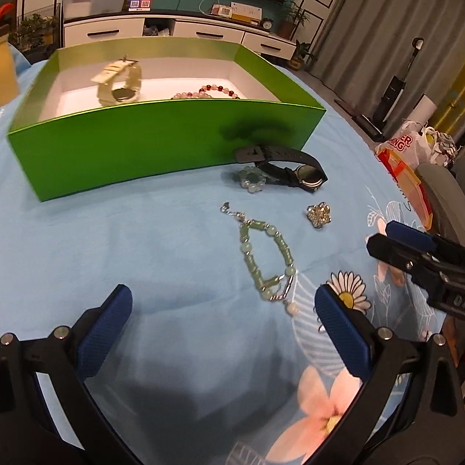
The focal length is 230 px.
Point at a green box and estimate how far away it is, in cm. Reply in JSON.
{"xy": [164, 136], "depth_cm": 15.1}
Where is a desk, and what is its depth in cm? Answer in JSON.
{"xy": [113, 246], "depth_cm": 14.2}
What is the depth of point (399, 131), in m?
0.827
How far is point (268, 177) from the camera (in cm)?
21.5
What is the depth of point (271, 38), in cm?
149.4
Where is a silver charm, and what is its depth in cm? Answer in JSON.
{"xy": [318, 215], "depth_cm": 19.6}
